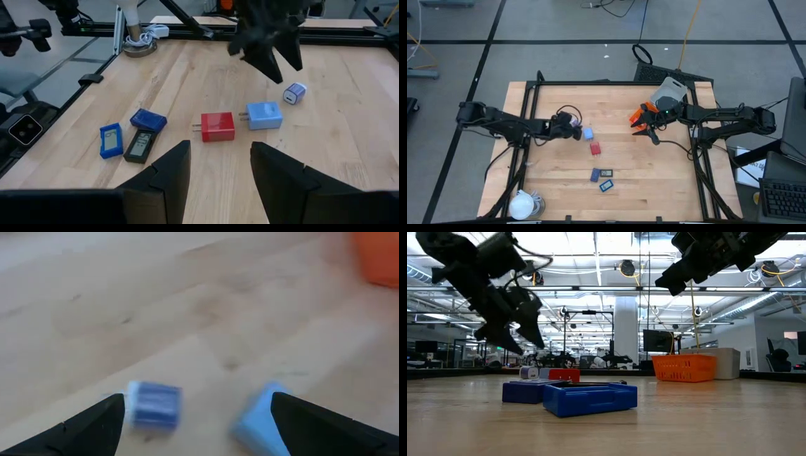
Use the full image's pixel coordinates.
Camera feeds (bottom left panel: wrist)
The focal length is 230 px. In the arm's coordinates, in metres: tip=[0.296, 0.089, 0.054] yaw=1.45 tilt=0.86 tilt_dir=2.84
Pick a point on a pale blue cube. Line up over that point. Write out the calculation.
Pale blue cube: at (263, 425)
Where the gripper would land: (179, 419)
Error right in the image ~ 0.054 m
Error up in the image ~ -0.004 m
Image right, in the arm's axes = (cos(yaw), sin(yaw)) = (cos(1.45), sin(1.45)) = (0.121, 0.993)
Image up, in the arm's axes = (-sin(yaw), cos(yaw)) = (-0.993, 0.121)
Move = error right * image right + error up * image up = 0.054 * (0.121, 0.993) + (-0.004) * (-0.993, 0.121) = (0.011, 0.053) m
Target = tip + move = (0.296, 0.089) + (0.011, 0.053) = (0.307, 0.142) m
Length of the move = sqrt(0.011**2 + 0.053**2) = 0.054 m
Already lined up (within 0.02 m)? 0.054 >= 0.02, so no
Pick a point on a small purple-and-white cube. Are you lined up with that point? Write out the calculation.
Small purple-and-white cube: at (154, 406)
Where the gripper would land: (179, 419)
Error right in the image ~ -0.017 m
Error up in the image ~ 0.006 m
Image right, in the arm's axes = (cos(yaw), sin(yaw)) = (cos(1.45), sin(1.45)) = (0.121, 0.993)
Image up, in the arm's axes = (-sin(yaw), cos(yaw)) = (-0.993, 0.121)
Move = error right * image right + error up * image up = -0.017 * (0.121, 0.993) + 0.006 * (-0.993, 0.121) = (-0.008, -0.016) m
Target = tip + move = (0.296, 0.089) + (-0.008, -0.016) = (0.288, 0.073) m
Length of the move = sqrt((-0.008)**2 + (-0.016)**2) = 0.018 m
Lined up (within 0.02 m)? 0.018 < 0.02, so yes
